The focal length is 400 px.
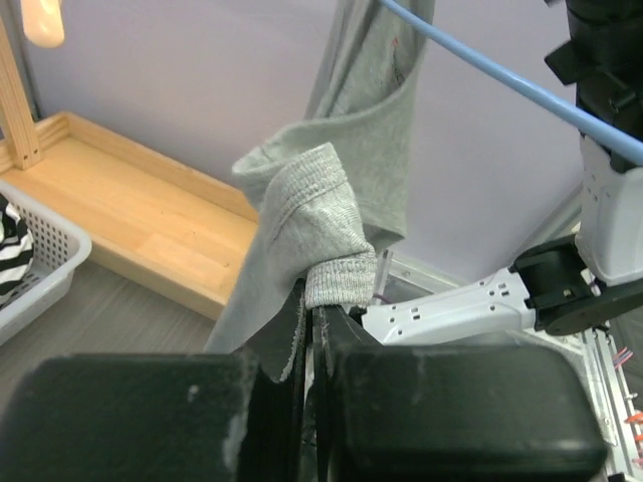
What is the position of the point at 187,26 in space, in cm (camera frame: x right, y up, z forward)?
(-21.3, 34.2, 61.7)

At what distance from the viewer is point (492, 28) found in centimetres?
50.2

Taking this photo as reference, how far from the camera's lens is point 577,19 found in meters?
0.22

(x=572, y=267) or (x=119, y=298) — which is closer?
(x=572, y=267)

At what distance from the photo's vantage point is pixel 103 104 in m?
0.77

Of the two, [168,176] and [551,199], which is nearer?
[551,199]

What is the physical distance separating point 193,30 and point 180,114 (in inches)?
6.36

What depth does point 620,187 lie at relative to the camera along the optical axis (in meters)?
0.30

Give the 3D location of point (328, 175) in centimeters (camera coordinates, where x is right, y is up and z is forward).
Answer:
(0.2, 2.5, 14.3)

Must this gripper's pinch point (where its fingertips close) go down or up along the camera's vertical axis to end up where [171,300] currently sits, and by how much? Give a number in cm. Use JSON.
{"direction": "down", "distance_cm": 7.1}

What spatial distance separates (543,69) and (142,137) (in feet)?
2.35

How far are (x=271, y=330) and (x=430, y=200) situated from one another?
0.65 metres

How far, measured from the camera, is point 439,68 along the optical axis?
1.813 feet

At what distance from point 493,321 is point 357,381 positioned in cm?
44.7

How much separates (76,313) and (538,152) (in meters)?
0.71

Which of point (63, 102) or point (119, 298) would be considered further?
point (63, 102)

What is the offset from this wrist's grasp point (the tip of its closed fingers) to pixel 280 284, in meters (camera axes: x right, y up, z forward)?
(-0.012, 0.003, 0.000)

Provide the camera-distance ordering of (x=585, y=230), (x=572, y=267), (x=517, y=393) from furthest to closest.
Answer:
(x=572, y=267)
(x=585, y=230)
(x=517, y=393)

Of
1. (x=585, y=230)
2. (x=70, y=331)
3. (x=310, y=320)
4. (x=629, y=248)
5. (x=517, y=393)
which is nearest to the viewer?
(x=517, y=393)

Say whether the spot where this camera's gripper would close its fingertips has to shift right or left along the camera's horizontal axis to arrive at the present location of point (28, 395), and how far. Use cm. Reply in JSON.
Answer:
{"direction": "left", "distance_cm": 2.1}

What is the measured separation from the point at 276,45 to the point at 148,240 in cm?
37.9

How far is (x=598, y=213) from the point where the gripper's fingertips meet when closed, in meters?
0.32

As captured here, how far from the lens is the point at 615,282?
38.5 cm

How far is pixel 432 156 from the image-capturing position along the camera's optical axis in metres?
0.65

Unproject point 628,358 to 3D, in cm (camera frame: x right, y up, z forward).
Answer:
(66.4, -25.1, 84.6)

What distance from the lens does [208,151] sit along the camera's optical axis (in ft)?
2.52

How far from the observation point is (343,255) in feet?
0.45
